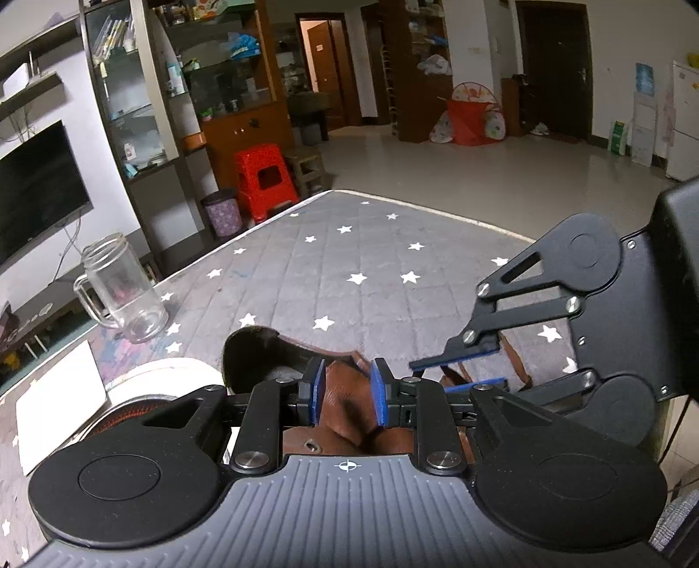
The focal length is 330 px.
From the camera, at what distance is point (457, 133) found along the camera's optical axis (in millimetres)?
3279

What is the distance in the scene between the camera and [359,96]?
4.277m

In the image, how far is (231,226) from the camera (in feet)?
6.674

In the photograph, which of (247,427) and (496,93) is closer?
(247,427)

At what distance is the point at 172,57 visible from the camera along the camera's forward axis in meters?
1.493

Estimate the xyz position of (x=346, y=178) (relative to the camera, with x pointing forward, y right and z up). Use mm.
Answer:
(2753, -15, 946)

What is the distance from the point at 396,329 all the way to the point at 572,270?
0.660 ft

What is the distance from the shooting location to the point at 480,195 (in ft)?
7.095

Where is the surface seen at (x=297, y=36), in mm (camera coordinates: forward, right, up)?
(3397, -680, 3365)

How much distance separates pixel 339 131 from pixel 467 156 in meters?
2.252

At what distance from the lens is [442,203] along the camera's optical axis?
2.116 m

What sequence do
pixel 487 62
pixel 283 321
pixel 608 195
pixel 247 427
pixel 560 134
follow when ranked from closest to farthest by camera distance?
1. pixel 247 427
2. pixel 283 321
3. pixel 608 195
4. pixel 487 62
5. pixel 560 134

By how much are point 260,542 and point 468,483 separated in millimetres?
39

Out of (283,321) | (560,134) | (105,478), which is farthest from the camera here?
(560,134)

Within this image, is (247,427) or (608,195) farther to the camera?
(608,195)

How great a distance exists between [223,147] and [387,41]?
2.449m

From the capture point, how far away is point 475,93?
3.158 meters

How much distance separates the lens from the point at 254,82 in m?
2.215

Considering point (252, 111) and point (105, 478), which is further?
point (252, 111)

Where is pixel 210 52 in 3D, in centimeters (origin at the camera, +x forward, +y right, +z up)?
(183.0, -103.4, 176.8)

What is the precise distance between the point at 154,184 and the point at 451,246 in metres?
2.048

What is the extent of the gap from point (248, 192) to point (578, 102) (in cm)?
407.2

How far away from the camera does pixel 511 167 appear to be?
2572 mm
